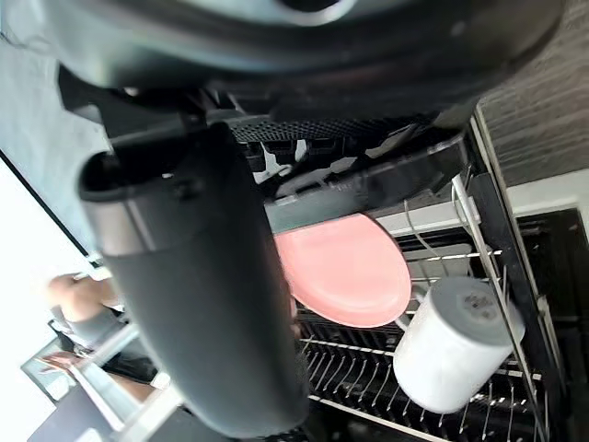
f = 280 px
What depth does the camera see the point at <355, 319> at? It's about 0.333 meters away.
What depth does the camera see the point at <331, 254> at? 0.319 meters or so.
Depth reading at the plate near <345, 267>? It's roughly 0.320 meters from the lens.
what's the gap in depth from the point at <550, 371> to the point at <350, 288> Around 0.097 meters, I think.
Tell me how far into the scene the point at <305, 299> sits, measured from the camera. Roughly 0.367 meters.
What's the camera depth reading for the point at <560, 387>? Maybe 0.236 meters.
